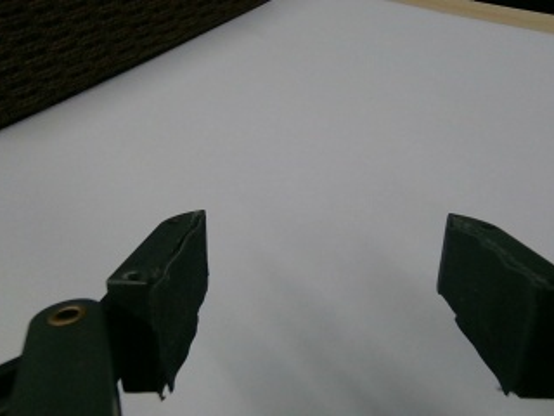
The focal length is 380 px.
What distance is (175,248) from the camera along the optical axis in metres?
0.081

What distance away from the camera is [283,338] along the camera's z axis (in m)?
0.186

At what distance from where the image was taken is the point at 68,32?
35.3 centimetres

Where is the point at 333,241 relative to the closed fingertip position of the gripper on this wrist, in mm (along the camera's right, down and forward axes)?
(21, 13, 109)

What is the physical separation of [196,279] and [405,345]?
125 mm

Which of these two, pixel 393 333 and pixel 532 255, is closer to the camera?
pixel 532 255

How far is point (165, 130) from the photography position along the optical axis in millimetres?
324

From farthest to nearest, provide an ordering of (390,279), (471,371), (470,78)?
(470,78) → (390,279) → (471,371)

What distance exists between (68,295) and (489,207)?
25.5 centimetres

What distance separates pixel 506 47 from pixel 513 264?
0.350 m

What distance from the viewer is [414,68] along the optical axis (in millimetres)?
336

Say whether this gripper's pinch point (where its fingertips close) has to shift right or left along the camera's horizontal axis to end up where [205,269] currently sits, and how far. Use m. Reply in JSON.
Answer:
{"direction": "left", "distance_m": 0.030}

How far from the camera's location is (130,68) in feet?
1.350

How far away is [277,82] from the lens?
0.354m

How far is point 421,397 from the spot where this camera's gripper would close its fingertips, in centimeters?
10.1

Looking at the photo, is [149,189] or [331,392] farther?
[149,189]

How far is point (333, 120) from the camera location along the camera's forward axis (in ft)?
0.989

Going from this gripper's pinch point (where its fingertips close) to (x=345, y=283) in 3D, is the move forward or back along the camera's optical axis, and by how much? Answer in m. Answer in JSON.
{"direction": "forward", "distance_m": 0.089}

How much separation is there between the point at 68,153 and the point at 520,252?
33.9cm

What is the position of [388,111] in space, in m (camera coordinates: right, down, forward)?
(0.089, -0.077, 0.298)

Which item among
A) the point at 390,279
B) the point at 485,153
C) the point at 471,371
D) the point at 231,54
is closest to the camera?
the point at 471,371

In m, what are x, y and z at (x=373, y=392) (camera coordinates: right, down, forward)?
(0.042, 0.081, 0.163)

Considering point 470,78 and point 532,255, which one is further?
point 470,78

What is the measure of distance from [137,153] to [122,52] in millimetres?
152

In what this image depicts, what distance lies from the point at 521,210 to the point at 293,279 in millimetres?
140

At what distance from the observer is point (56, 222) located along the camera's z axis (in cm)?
26.7

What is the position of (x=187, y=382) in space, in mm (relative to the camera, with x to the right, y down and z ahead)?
(-42, 83, 179)
